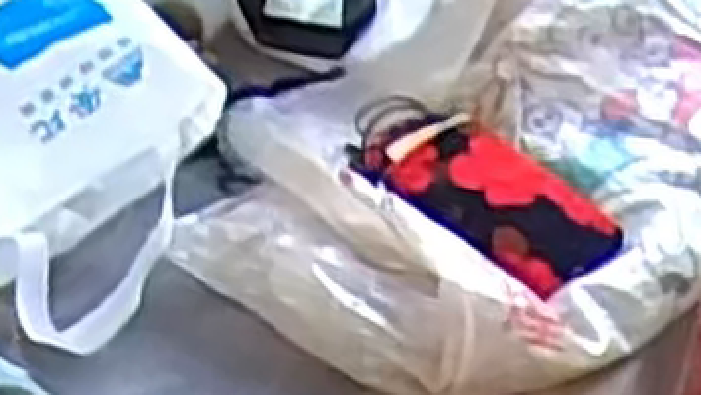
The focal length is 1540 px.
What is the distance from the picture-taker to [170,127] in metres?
1.13

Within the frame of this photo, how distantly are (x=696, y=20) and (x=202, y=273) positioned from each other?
0.44m

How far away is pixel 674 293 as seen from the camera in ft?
3.34

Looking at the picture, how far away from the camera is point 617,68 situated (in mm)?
1172

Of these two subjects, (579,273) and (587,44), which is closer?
(579,273)

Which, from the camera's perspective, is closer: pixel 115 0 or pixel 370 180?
pixel 370 180

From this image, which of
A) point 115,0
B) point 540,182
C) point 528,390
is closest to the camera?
point 528,390

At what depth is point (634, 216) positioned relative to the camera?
3.523 feet

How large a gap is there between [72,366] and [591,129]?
0.41m

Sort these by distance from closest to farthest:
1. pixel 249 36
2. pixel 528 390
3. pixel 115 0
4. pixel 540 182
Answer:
pixel 528 390, pixel 540 182, pixel 115 0, pixel 249 36

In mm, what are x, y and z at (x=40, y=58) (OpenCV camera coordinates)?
(-237, -106, 1175)

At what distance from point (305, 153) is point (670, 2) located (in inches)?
12.74

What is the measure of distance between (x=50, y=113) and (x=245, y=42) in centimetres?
32.0

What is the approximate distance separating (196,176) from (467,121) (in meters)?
0.23

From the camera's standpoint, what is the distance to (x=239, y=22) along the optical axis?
1435 mm

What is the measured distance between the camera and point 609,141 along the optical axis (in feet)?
3.71

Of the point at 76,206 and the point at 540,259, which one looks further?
the point at 76,206

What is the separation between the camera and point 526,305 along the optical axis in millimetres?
967

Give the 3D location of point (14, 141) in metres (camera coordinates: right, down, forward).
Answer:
(-0.252, -0.042, 1.152)

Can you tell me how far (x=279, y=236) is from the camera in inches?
41.82

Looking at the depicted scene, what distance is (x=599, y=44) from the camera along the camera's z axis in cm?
119.2

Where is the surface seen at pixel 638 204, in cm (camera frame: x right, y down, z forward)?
(20.2, 0.5, 108.2)

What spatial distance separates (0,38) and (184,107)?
0.598ft
